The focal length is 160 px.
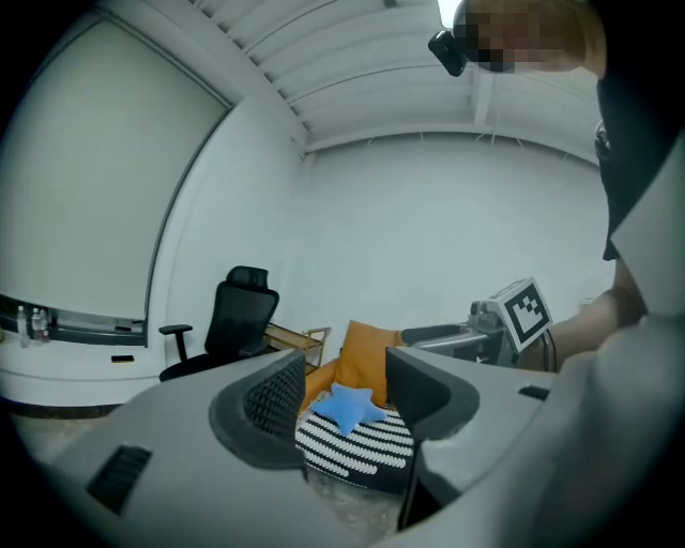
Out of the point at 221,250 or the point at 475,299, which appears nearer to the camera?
the point at 475,299

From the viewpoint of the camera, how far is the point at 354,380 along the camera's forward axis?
2.983 feet

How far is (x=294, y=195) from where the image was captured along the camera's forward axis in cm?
170.4

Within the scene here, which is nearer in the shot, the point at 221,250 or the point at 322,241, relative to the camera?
the point at 221,250

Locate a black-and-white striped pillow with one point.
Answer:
(359, 448)

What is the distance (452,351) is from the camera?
0.141m

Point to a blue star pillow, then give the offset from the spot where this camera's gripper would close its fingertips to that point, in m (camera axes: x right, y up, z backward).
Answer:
(346, 407), offset (0.002, -0.602, -0.529)

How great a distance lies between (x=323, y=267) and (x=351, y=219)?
19.35 inches

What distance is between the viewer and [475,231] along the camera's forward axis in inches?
40.05

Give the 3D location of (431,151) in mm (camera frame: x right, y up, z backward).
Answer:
(860, 1168, -1264)

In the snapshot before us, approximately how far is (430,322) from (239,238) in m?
1.595

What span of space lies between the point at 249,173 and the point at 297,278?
1043mm

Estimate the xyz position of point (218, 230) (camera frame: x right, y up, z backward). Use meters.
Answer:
(-0.929, 0.295, -1.011)

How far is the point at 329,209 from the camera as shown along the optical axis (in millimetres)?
1535

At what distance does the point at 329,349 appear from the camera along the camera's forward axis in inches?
49.18

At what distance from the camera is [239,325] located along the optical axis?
3.184 feet

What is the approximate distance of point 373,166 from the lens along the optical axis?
1464mm

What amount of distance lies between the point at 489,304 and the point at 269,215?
1.652 metres

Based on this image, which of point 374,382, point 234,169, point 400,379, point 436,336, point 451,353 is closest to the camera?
point 400,379
